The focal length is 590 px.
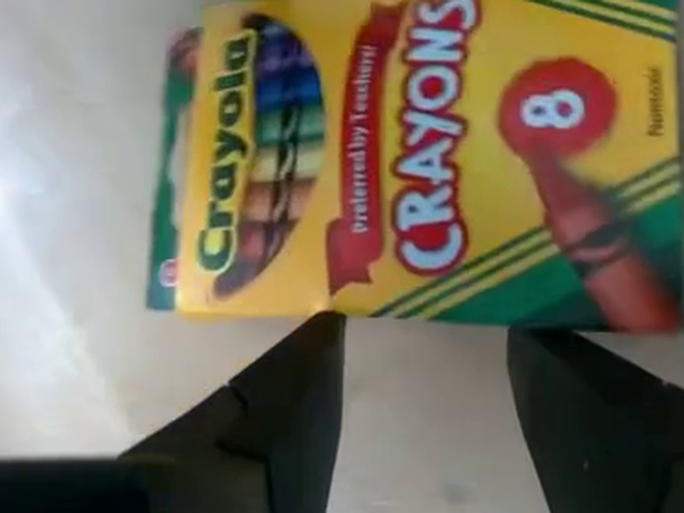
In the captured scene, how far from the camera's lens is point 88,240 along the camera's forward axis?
175 millimetres

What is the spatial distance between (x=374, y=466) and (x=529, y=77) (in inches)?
3.47

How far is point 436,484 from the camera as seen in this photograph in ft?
0.41

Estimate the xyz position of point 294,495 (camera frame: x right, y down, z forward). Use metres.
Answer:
(-0.005, 0.027, 0.069)

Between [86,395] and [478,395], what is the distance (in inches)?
4.61

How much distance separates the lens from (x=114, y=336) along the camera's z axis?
0.17 meters

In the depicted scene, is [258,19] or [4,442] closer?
[258,19]

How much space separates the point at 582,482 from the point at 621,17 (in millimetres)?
72

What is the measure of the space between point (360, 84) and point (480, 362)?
60mm

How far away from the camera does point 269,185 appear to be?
11.6 cm

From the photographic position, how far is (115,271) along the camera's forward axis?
17.0cm

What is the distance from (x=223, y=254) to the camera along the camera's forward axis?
119 millimetres

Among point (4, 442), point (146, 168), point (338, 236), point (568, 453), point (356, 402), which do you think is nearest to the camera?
point (568, 453)

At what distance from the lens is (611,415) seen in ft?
0.23

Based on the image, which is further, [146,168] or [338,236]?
[146,168]

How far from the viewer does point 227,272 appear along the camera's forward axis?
0.387 ft

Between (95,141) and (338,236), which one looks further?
(95,141)

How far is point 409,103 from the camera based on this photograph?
0.344 feet

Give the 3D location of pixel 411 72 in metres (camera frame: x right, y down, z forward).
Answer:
(0.013, -0.033, 0.105)

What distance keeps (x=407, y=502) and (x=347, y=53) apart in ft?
0.31

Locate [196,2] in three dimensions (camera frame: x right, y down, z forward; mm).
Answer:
(-38, -66, 154)

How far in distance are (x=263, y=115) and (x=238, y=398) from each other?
6.7 cm

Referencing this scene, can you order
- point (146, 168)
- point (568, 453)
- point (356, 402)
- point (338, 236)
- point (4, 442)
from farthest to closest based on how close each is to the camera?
point (4, 442) > point (146, 168) > point (356, 402) > point (338, 236) > point (568, 453)
